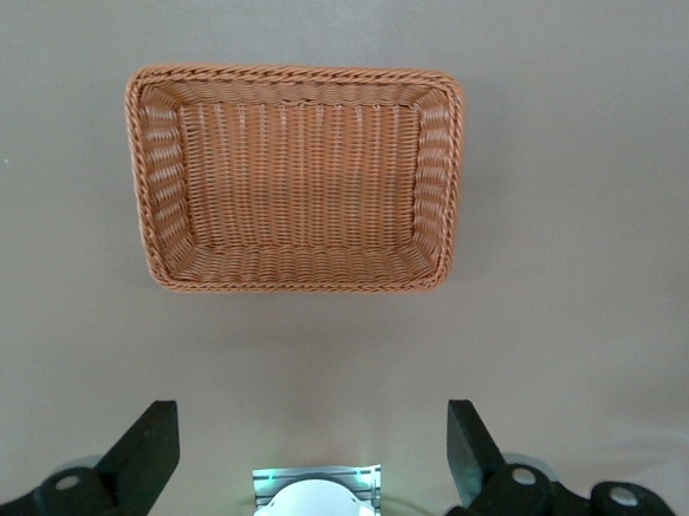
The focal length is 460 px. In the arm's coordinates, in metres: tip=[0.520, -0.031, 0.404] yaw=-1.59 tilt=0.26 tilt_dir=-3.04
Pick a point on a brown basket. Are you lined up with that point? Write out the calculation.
Brown basket: pixel (293, 71)
Going straight down, the gripper lands at: (322, 174)
Error right in the picture ≈ -0.024 m
Error up in the picture ≈ 0.116 m
Picture right, in the arm's axes = (cos(yaw), sin(yaw)) = (cos(-1.59), sin(-1.59)) = (-0.019, -1.000)
Picture up, in the arm's axes = (-sin(yaw), cos(yaw)) = (1.000, -0.019)
Move = error right × picture right + error up × picture up = -0.024 × (-0.019, -1.000) + 0.116 × (1.000, -0.019) = (0.116, 0.022) m
Target = tip + move = (0.520, -0.031) + (0.116, 0.022) = (0.636, -0.009) m
Distance to move = √(0.116² + 0.022²) = 0.118 m
Lined up (within 0.02 m)? 0.118 ≥ 0.02, so no
